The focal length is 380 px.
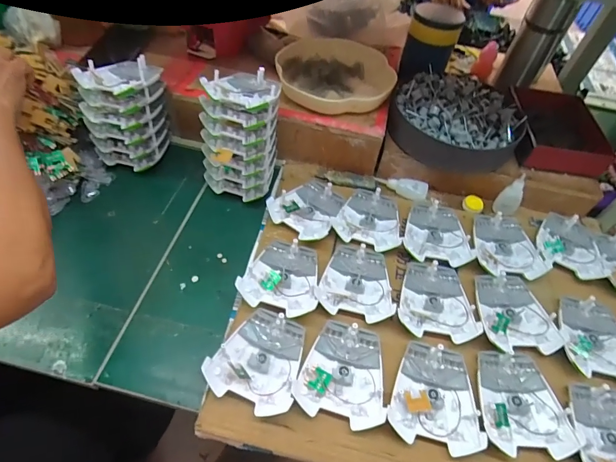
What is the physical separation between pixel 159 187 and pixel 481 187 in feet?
1.72

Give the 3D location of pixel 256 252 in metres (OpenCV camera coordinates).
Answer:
(-0.073, 0.031, 0.531)

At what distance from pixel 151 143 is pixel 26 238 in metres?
0.30

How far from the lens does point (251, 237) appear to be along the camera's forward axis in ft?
1.82

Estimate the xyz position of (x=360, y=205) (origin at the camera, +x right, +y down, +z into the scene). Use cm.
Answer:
(8.2, -3.9, 58.7)

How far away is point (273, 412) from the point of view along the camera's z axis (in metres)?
0.39

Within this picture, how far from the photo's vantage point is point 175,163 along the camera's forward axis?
63.2 centimetres

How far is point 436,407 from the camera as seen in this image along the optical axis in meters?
0.42

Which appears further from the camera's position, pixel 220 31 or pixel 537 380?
pixel 220 31

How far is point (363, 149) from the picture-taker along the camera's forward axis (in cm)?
60.6

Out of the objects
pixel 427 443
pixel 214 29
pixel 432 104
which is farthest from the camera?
pixel 214 29

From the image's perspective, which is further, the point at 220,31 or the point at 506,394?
the point at 220,31

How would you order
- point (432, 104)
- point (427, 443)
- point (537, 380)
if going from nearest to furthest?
point (427, 443)
point (537, 380)
point (432, 104)

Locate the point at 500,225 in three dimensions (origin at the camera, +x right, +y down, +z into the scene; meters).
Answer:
(0.294, -0.009, 0.574)

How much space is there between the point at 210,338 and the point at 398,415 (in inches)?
9.20

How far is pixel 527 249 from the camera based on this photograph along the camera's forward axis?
1.799 feet

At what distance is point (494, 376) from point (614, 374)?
0.14 metres

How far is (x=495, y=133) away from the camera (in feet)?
1.99

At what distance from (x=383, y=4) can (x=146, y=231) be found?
0.63m

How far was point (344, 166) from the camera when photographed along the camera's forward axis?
2.111 ft

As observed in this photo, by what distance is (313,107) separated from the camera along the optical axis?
60.1 centimetres

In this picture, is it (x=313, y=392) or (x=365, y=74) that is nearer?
(x=313, y=392)

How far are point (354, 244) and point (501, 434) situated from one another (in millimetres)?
279
